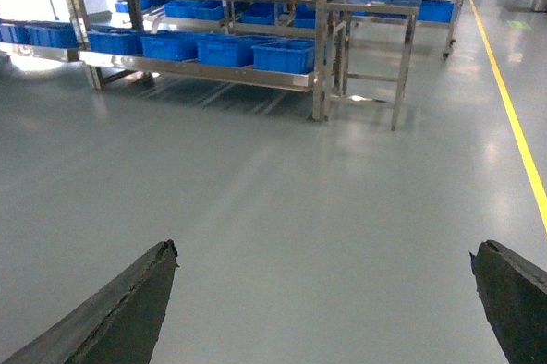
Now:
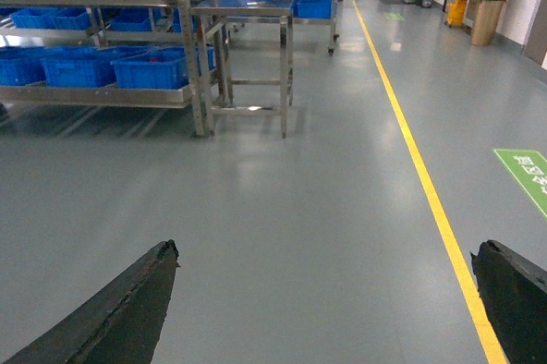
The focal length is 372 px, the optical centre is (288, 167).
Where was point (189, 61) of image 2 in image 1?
[318, 51]
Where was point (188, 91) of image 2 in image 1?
[313, 77]
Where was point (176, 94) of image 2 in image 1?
[303, 79]
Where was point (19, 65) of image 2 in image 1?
[180, 44]
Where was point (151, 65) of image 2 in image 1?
[286, 51]
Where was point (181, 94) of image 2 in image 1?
[307, 79]
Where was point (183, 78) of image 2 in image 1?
[310, 65]
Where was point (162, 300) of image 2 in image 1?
on the gripper
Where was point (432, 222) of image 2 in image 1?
[540, 225]
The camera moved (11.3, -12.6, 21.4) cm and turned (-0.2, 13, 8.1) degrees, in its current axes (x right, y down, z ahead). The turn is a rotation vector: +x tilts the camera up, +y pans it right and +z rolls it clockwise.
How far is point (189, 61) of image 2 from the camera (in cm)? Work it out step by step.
In image 1: (318, 51)
Lens distortion: small
Corrected for the turn = (318, 51) rotated by (0.2, -13, -8.1) degrees = (216, 51)
Disparity in x = 216 − 189 = 27 px
Pixels from centre = 216 − 288 = -72 px
Depth = (focal length × move right − pixels from centre × move ahead) ÷ disparity = (372 × 11.3 − (-72) × 21.4) ÷ 27 = (4203.6 − (-1540.8)) ÷ 27 = 5744.4 ÷ 27 = 212.8 cm
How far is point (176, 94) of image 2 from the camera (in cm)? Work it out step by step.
In image 1: (303, 79)
Lens distortion: small
Corrected for the turn = (303, 79) rotated by (0.2, -13, -8.1) degrees = (205, 81)
Disparity in x = 205 − 176 = 29 px
Pixels from centre = 205 − 288 = -83 px
Depth = (focal length × move right − pixels from centre × move ahead) ÷ disparity = (372 × 11.3 − (-83) × 21.4) ÷ 29 = (4203.6 − (-1776.2)) ÷ 29 = 5979.8 ÷ 29 = 206.2 cm
